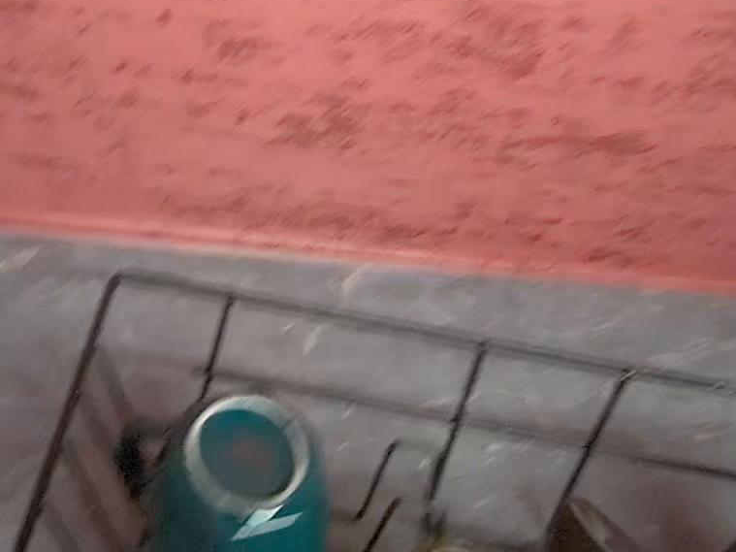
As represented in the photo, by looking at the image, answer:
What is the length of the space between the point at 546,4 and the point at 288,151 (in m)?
0.218

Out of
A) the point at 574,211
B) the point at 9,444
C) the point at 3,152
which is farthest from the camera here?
the point at 574,211

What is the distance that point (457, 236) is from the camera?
2.075 ft

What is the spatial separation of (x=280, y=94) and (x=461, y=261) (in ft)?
0.780

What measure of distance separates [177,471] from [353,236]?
0.370 m

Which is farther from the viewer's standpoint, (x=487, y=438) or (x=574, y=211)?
(x=574, y=211)

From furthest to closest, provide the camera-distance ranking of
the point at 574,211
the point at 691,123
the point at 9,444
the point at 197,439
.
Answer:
the point at 574,211 > the point at 691,123 > the point at 9,444 > the point at 197,439

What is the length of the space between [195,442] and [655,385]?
1.421 ft

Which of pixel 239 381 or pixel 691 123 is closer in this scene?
pixel 239 381

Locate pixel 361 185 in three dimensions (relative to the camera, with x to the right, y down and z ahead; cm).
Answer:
(-1.0, -7.4, 57.1)

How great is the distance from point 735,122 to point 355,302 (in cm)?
34.6

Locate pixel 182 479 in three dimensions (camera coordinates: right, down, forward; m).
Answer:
(-0.073, 0.072, 0.255)

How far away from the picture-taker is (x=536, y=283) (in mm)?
639

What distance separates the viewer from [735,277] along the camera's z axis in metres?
0.740

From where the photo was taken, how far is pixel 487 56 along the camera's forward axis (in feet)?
1.680

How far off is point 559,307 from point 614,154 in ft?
0.427

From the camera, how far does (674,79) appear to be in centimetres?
56.3

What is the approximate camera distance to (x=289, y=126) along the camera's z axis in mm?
515

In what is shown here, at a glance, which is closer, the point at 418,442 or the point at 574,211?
the point at 418,442

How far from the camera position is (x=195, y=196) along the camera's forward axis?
543 millimetres

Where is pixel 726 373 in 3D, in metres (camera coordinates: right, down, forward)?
(0.279, 0.066, 0.625)

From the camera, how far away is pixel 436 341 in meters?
0.548

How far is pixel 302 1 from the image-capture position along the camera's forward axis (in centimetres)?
44.7
